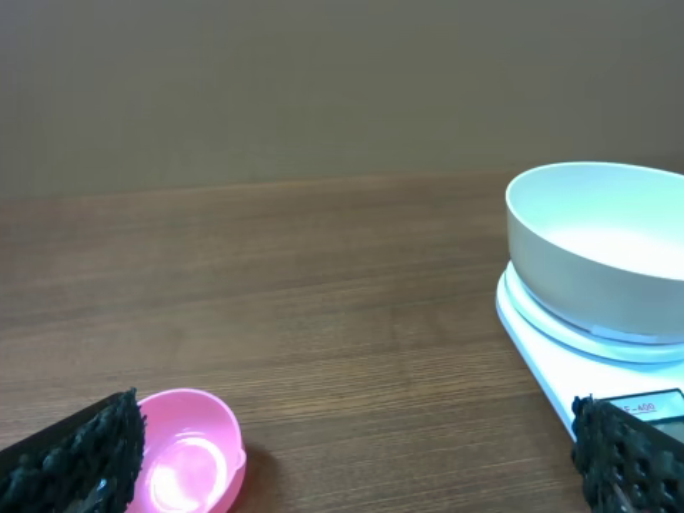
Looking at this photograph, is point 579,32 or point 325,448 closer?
point 325,448

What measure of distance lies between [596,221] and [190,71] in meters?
0.45

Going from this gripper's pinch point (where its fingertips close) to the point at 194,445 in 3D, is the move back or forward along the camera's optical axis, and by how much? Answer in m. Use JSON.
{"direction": "forward", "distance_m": 0.162}

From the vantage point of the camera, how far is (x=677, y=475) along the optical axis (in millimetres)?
65

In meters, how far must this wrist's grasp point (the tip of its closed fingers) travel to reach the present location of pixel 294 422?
0.21

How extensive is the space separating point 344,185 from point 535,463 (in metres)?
0.40

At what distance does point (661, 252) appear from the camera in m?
0.34

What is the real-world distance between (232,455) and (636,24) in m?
0.65

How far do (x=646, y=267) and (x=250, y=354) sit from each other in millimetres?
306

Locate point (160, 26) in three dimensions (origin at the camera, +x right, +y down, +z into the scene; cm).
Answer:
(-19.5, -24.8, 50.8)

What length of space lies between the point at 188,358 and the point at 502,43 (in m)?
0.49

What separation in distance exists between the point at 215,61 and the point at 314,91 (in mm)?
115

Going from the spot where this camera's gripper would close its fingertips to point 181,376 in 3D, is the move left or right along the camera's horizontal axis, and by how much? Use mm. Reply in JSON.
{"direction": "left", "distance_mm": 115}

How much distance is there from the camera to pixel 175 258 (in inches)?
17.90

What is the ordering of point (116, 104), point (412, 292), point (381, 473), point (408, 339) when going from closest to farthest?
1. point (381, 473)
2. point (408, 339)
3. point (412, 292)
4. point (116, 104)

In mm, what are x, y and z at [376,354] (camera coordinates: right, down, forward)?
(26, 71, 334)

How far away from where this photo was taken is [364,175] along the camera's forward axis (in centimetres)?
60.9

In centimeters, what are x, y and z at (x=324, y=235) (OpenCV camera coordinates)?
(-1.8, -2.1, 48.1)

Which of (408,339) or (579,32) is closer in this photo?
(408,339)

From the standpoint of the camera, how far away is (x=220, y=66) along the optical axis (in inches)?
21.01

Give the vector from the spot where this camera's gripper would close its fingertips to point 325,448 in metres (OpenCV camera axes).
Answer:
(-0.014, 0.078, 0.176)

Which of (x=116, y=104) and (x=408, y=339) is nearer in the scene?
(x=408, y=339)

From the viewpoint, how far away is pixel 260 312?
379 millimetres

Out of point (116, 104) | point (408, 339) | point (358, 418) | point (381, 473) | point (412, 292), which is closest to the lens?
point (381, 473)

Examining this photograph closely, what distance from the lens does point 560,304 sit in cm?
27.9

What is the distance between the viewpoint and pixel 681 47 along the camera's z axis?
1.860 feet

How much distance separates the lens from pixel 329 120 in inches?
22.69
